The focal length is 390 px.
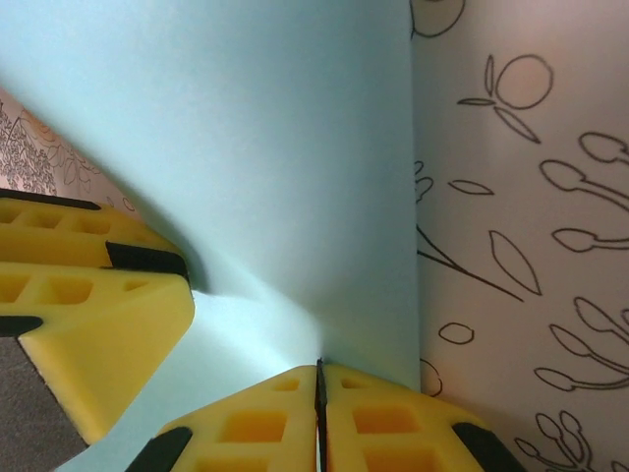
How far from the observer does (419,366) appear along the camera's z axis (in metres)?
0.07

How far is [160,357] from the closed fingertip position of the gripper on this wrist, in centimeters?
4.3

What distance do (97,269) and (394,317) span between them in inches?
2.88

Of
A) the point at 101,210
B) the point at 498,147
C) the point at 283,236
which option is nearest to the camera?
the point at 498,147

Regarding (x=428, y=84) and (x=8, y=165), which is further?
(x=8, y=165)

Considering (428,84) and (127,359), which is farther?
(127,359)

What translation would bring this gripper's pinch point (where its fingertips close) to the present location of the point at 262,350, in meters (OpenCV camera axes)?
(-0.016, -0.004, 0.011)

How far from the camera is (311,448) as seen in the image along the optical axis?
0.06 metres

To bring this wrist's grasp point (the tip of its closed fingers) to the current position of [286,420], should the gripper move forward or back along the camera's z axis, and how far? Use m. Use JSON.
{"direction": "back", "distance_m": 0.025}

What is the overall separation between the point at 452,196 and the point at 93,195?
0.14 m

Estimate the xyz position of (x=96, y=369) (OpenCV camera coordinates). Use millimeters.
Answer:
(-48, 29, 83)

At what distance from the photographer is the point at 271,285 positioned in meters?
0.09

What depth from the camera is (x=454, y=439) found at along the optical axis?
5.9 cm

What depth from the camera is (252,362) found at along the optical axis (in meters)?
0.11

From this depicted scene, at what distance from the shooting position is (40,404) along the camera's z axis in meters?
0.08

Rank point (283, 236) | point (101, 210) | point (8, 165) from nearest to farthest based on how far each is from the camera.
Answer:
point (283, 236) → point (101, 210) → point (8, 165)

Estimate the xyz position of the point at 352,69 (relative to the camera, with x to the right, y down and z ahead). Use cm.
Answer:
(0.6, -2.7, 6.2)

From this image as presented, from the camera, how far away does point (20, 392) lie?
0.250 feet

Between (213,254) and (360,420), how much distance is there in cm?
5.7

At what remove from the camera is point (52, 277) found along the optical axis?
0.290 feet

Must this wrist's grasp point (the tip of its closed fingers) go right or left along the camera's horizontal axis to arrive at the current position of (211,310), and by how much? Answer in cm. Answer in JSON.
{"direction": "left", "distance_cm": 3.3}

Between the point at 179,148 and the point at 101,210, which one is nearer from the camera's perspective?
the point at 179,148

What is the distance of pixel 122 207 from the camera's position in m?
0.13

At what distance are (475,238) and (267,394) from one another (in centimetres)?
4.8

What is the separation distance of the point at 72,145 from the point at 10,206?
4.2cm

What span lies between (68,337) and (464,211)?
0.259ft

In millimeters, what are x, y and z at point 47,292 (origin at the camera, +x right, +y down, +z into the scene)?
(-61, 13, 86)
